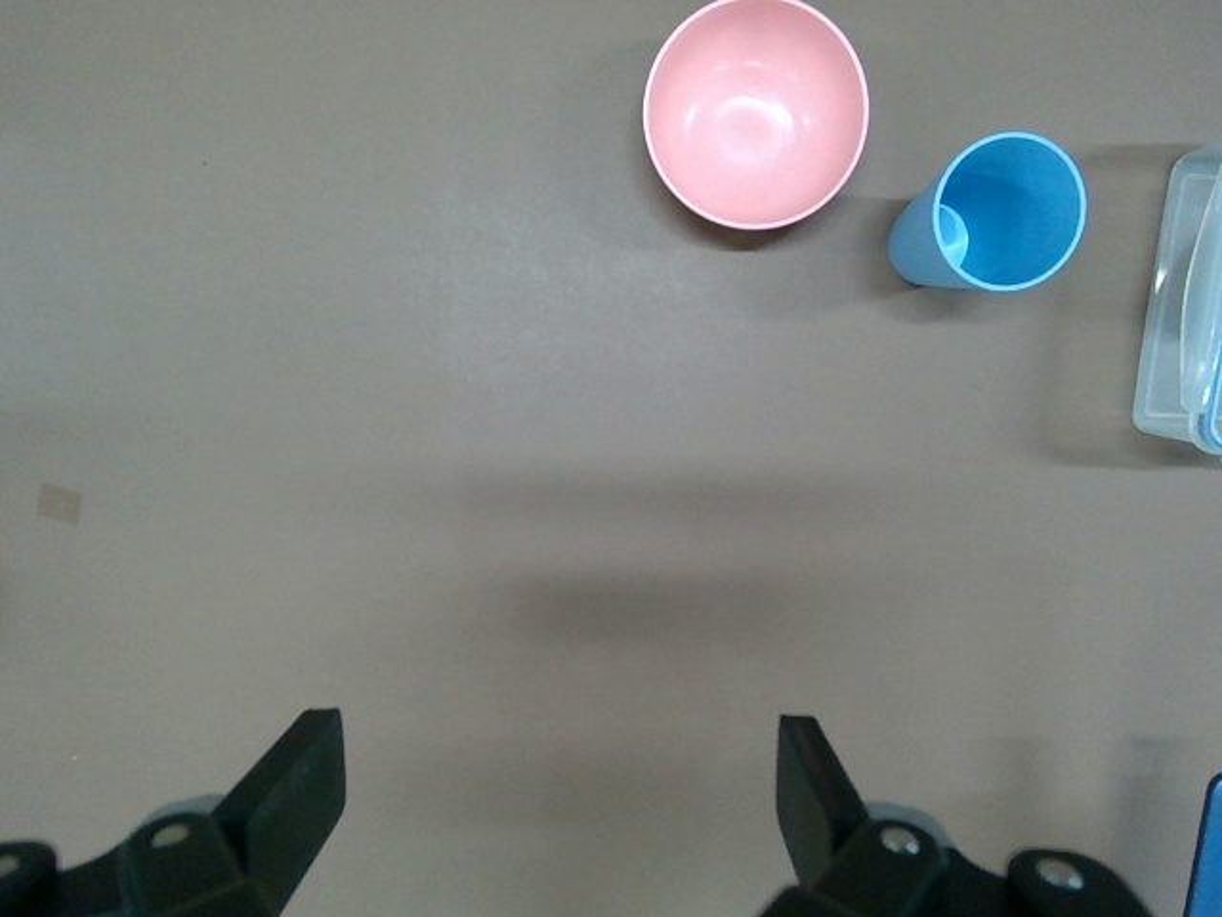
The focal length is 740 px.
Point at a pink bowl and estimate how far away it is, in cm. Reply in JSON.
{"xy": [757, 100], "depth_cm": 46.9}
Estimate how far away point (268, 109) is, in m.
0.485
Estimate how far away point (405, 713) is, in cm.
54.3
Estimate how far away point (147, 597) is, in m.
0.532
